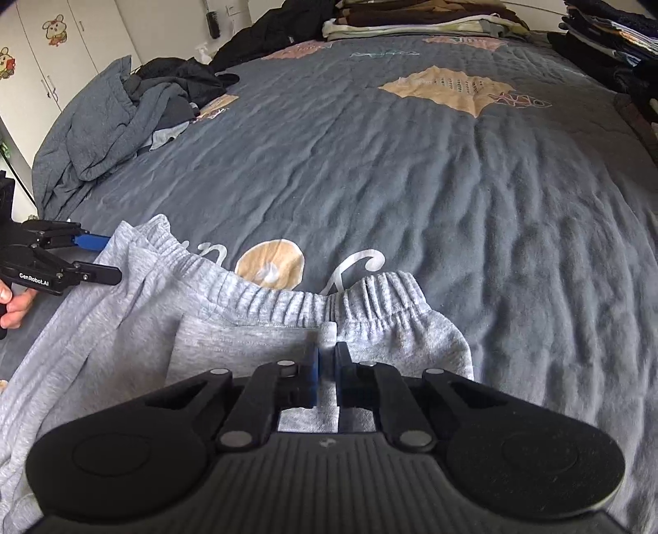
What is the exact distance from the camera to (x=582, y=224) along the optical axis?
174 millimetres

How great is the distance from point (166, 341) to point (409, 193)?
0.704 feet

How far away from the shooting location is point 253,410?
6.7 cm

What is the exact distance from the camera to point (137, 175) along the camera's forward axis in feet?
1.37

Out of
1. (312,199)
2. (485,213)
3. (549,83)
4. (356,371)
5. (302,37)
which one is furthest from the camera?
(302,37)

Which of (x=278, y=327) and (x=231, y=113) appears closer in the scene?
(x=278, y=327)

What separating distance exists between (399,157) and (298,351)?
220mm

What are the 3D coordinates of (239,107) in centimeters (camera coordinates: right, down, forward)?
(-16.3, -31.8, 49.7)

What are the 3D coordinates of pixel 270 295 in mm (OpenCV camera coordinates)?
(-33, 11, 180)

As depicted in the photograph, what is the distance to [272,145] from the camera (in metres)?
0.35

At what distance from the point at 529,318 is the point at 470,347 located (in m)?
0.04

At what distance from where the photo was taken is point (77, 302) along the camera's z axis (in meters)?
0.24

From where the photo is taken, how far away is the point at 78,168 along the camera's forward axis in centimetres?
38.9

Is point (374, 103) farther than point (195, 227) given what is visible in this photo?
Yes

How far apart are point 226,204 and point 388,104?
262 millimetres

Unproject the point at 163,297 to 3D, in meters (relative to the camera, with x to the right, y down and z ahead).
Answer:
(-0.123, 0.016, 0.210)

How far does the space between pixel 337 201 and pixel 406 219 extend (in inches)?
2.44

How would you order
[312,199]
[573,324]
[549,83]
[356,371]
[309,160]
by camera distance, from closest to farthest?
[356,371], [573,324], [312,199], [309,160], [549,83]

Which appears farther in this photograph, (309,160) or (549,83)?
(549,83)

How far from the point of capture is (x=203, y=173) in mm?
347

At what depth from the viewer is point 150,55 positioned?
1.56 metres

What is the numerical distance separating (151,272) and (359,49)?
31.21 inches

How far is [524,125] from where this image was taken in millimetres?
277
